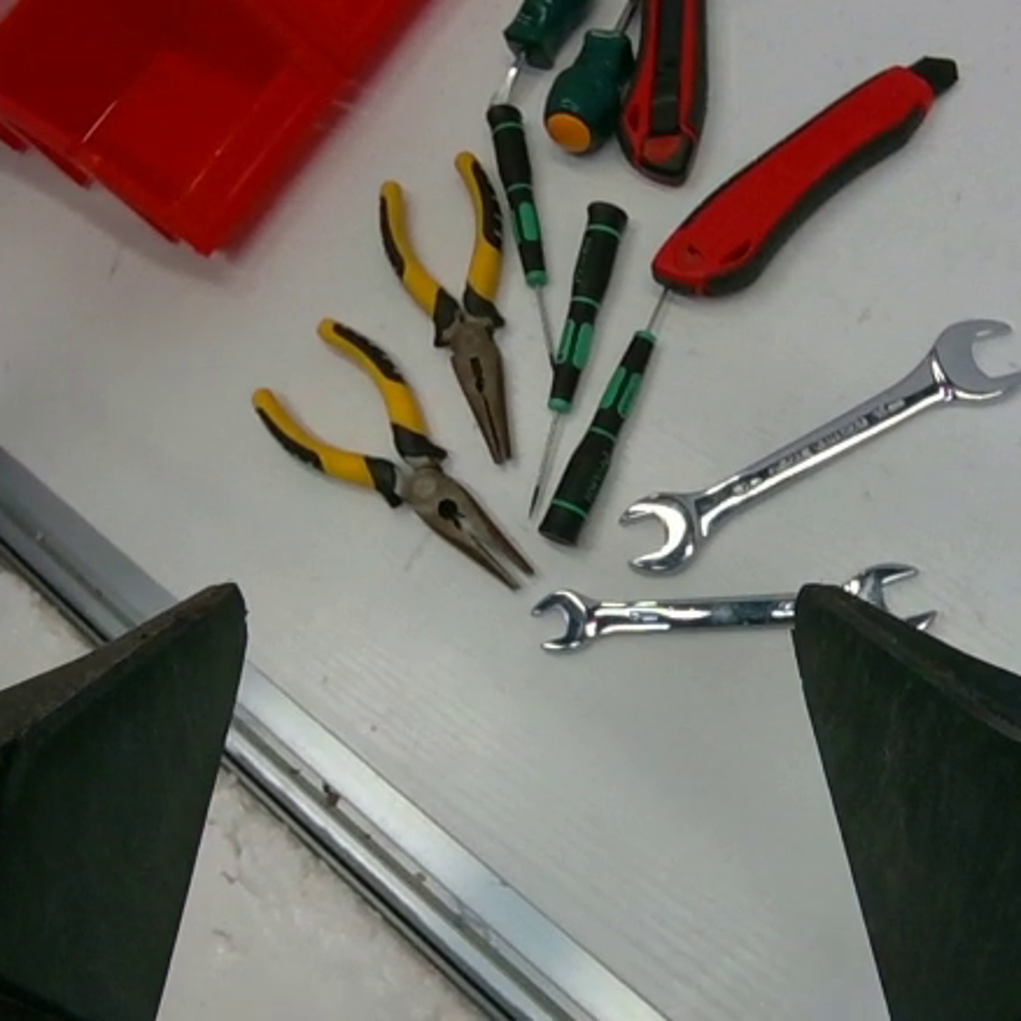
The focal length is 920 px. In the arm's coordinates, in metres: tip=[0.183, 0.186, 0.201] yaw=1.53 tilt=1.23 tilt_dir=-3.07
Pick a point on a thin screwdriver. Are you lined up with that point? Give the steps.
Thin screwdriver: at (579, 486)
Where the gripper would land if lowered vertically: (693, 732)
Error right in the image ≈ -0.037 m
Error up in the image ≈ 0.097 m
Image right, in the arm's axes = (cos(yaw), sin(yaw)) = (cos(1.53), sin(1.53)) = (0.041, 0.999)
Image up, in the arm's axes = (-sin(yaw), cos(yaw)) = (-0.999, 0.041)
Move = error right × image right + error up × image up = -0.037 × (0.041, 0.999) + 0.097 × (-0.999, 0.041) = (-0.098, -0.033) m
Target = tip + move = (0.183, 0.186) + (-0.098, -0.033) = (0.085, 0.153) m
Length of the move = √((-0.098)² + (-0.033)²) = 0.103 m
Lined up (within 0.02 m)? 0.103 ≥ 0.02, so no
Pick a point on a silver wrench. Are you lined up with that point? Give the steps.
Silver wrench: at (947, 378)
Where the gripper would land if lowered vertically: (693, 732)
Error right in the image ≈ 0.108 m
Error up in the image ≈ 0.129 m
Image right, in the arm's axes = (cos(yaw), sin(yaw)) = (cos(1.53), sin(1.53)) = (0.041, 0.999)
Image up, in the arm's axes = (-sin(yaw), cos(yaw)) = (-0.999, 0.041)
Move = error right × image right + error up × image up = 0.108 × (0.041, 0.999) + 0.129 × (-0.999, 0.041) = (-0.124, 0.113) m
Target = tip + move = (0.183, 0.186) + (-0.124, 0.113) = (0.059, 0.299) m
Length of the move = √((-0.124)² + 0.113²) = 0.168 m
Lined up (within 0.02 m)? 0.168 ≥ 0.02, so no
